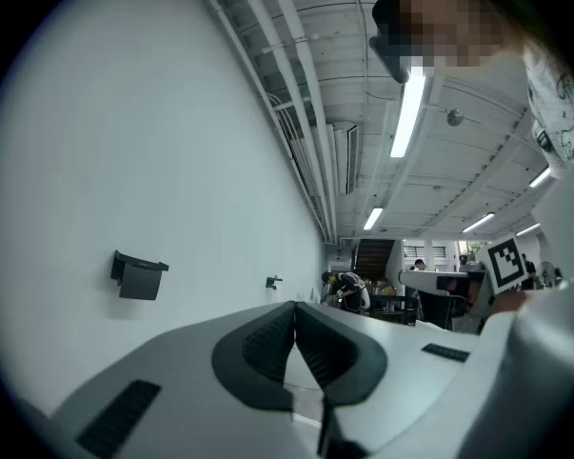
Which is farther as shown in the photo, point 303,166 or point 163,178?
point 303,166

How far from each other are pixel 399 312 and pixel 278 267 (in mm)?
3846

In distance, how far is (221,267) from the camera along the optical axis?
0.78 m

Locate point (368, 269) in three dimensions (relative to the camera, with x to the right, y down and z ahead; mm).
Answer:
(3048, 1467, 4797)

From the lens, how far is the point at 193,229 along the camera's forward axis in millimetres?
617

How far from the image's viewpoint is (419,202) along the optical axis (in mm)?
2371

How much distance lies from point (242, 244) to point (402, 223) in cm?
417.7

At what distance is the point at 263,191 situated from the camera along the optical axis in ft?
3.99

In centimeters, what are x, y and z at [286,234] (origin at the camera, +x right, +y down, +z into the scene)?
(-1.2, 6.2, 170.8)

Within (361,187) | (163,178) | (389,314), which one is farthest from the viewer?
(389,314)

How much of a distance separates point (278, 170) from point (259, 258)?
3.072 ft

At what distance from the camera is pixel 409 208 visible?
8.642ft

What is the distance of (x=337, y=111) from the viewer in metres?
1.30

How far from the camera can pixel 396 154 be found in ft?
4.38

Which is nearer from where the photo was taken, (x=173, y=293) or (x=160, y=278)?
(x=160, y=278)

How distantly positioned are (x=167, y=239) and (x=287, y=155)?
5.289 ft

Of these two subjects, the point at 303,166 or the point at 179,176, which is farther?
the point at 303,166

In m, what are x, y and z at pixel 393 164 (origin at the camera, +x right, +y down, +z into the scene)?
(1.610, -1.007, 1.778)

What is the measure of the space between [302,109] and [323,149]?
515 mm

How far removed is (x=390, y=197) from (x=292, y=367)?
2924 mm

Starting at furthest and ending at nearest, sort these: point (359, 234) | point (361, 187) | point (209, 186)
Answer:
point (359, 234), point (361, 187), point (209, 186)

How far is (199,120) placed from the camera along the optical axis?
57.4 centimetres

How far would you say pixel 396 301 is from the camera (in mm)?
3118
